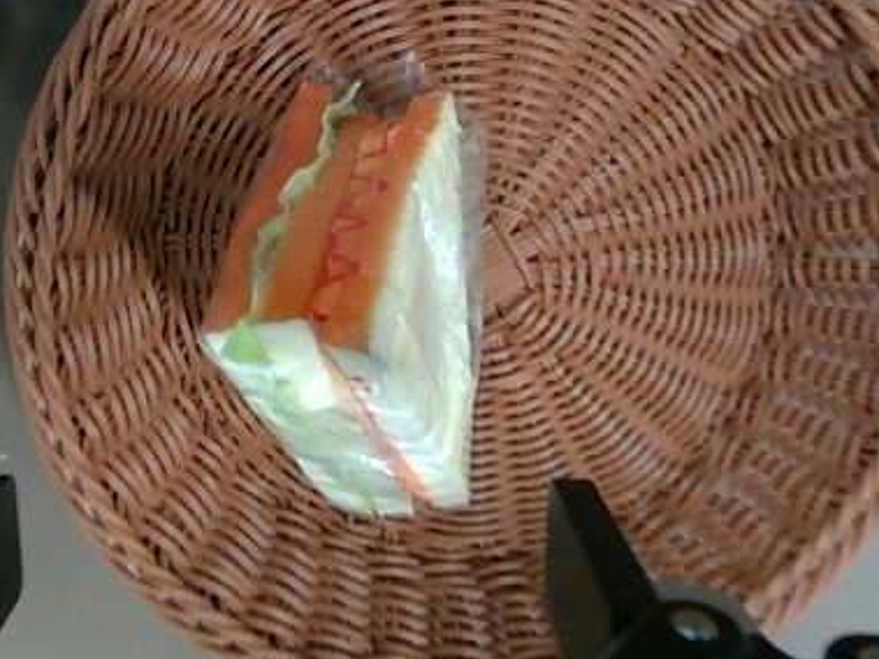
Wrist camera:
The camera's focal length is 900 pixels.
Tell me if the tool tip is pointed at the sandwich @ x=358, y=305 with no more than 4 centimeters of miss.
Yep
The gripper tips — how far from the basket @ x=724, y=105? In cm, please.
21.6 centimeters
How much farther forward along the gripper's axis is the sandwich @ x=358, y=305 than the fingertips? In cm, please.
4.2 centimeters
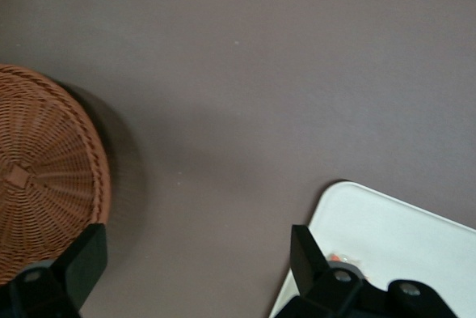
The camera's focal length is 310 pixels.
The gripper tips — how far from the basket @ x=20, y=173? In cm, please.
36.4 centimeters
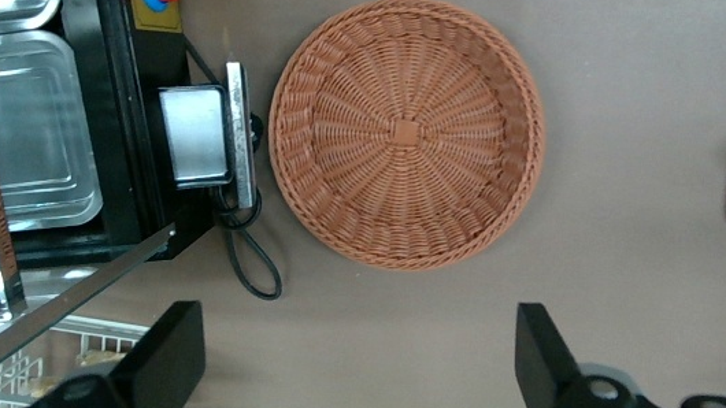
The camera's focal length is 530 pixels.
The gripper tips — how far from the basket @ x=407, y=132? In cm, please.
43.7 centimeters
